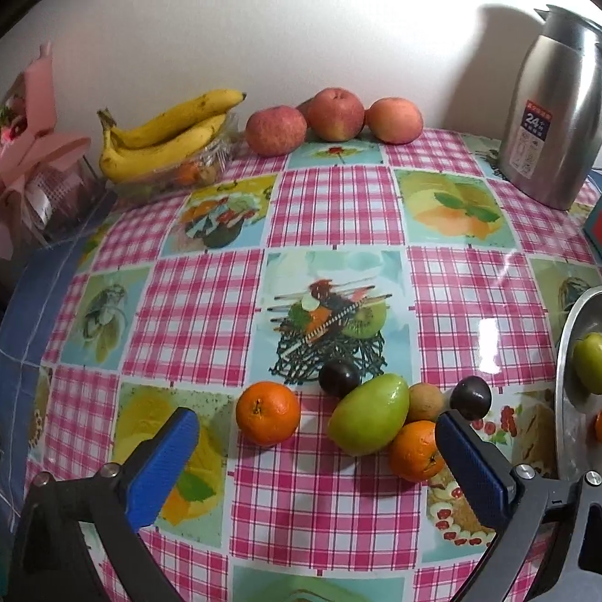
Using clock directions with 12 straight ahead, is the brown fruit at (426,398) nearer 3 o'clock or 9 o'clock for someone behind the camera facing the same way?
Options: 3 o'clock | 9 o'clock
3 o'clock
With 12 o'clock as straight ahead, which is closer to the direction of the brown fruit at (426,398) for a viewer in front of the camera looking back at it: 9 o'clock or 3 o'clock?
Options: 9 o'clock | 3 o'clock
9 o'clock
